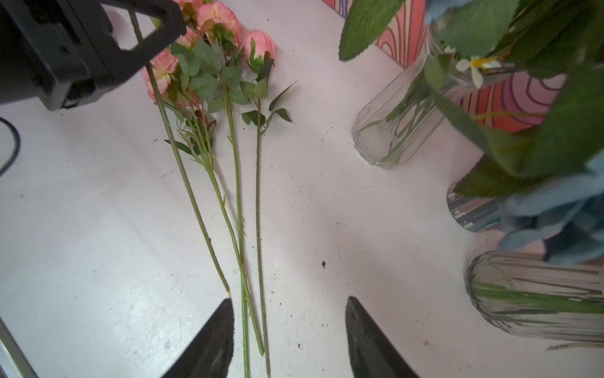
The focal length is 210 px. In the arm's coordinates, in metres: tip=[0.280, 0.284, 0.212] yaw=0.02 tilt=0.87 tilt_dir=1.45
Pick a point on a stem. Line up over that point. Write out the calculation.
Stem: pixel (259, 134)
Spot straight below the gripper: (266, 291)
Offset right in the image ≈ -0.027 m
Offset up in the image ≈ 0.219 m
Image right, in the arm's axes = (cos(yaw), sin(yaw)) = (cos(0.02), sin(0.02)) = (1.000, 0.020)
Image up, in the arm's axes = (-sin(yaw), cos(yaw)) = (-0.020, 1.000)
Move = offset right * image right + offset up * image up = -0.027 * (1.000, 0.020) + 0.219 * (-0.020, 1.000) = (-0.031, 0.218) m
Goal = tip + move = (0.280, 0.284) + (-0.031, 0.218) = (0.249, 0.502) m
Distance to move = sqrt((-0.031)^2 + 0.218^2) = 0.220 m
Lined up before the move (within 0.02 m)? 0.220 >= 0.02, so no
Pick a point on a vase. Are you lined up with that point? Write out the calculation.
Vase: pixel (535, 298)
Spot straight below the gripper: (266, 291)
Offset right in the image ≈ 0.307 m
Offset up in the image ≈ -0.002 m
Image right, in the arm's axes = (cos(yaw), sin(yaw)) = (cos(0.02), sin(0.02)) = (1.000, 0.020)
Image up, in the arm's axes = (-sin(yaw), cos(yaw)) = (-0.020, 1.000)
Move = offset right * image right + offset up * image up = 0.307 * (1.000, 0.020) + (-0.002) * (-0.020, 1.000) = (0.307, 0.004) m
Goal = tip + move = (0.280, 0.284) + (0.307, 0.004) = (0.587, 0.288) m
Distance to move = sqrt(0.307^2 + 0.004^2) = 0.307 m
Lined up (within 0.02 m)? 0.307 >= 0.02, so no
